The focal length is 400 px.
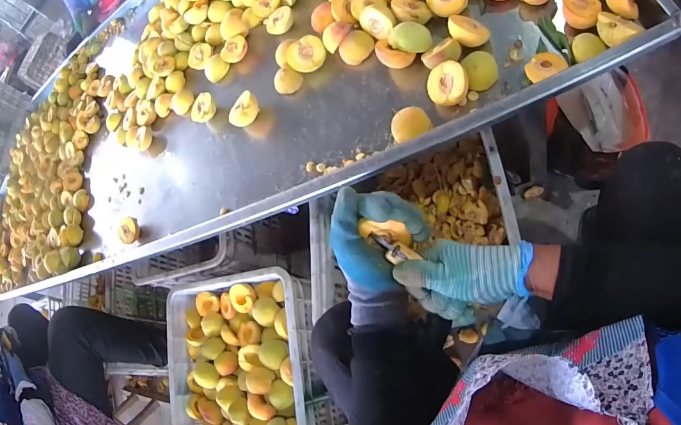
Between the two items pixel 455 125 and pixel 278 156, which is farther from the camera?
pixel 278 156

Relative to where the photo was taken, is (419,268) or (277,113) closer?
(419,268)

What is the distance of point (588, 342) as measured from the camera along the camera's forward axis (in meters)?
0.286

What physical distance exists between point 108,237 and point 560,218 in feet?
3.352

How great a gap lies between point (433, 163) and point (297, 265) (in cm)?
47.1

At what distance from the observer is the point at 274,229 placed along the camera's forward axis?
3.340ft

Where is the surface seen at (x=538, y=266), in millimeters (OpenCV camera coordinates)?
(183, 56, 332)

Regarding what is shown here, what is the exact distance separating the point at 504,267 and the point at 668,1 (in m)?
0.418

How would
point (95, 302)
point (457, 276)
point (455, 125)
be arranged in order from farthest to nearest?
1. point (95, 302)
2. point (455, 125)
3. point (457, 276)

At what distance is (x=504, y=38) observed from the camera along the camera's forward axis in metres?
0.508

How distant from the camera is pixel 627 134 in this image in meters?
0.589

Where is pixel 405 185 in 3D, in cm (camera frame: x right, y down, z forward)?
(13.9, -5.6, 83.4)

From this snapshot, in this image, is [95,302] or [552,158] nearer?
[552,158]

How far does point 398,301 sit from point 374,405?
0.117 m

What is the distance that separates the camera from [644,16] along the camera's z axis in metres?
0.381

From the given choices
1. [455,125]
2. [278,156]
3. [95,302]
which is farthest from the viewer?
[95,302]

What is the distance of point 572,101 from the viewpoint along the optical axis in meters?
0.659

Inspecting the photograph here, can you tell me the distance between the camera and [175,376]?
0.793 m

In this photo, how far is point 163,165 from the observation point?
2.566ft

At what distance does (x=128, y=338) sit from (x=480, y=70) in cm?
103.1

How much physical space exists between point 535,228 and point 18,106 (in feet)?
8.634

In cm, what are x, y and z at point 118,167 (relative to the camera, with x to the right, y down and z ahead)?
(-55.9, -9.4, 87.8)

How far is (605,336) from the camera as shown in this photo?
0.269 metres
